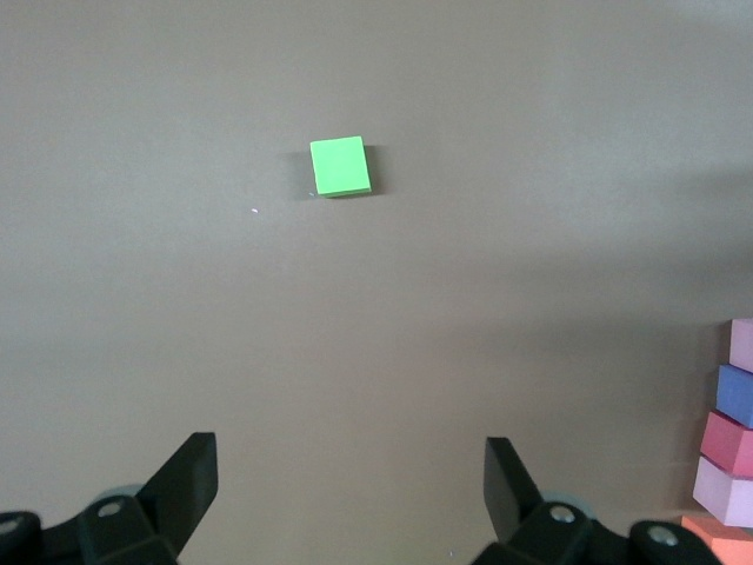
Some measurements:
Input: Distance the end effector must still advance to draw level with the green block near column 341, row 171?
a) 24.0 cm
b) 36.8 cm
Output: b
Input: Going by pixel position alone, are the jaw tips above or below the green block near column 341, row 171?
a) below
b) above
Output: a
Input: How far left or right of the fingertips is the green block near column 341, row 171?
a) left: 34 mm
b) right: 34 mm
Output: a
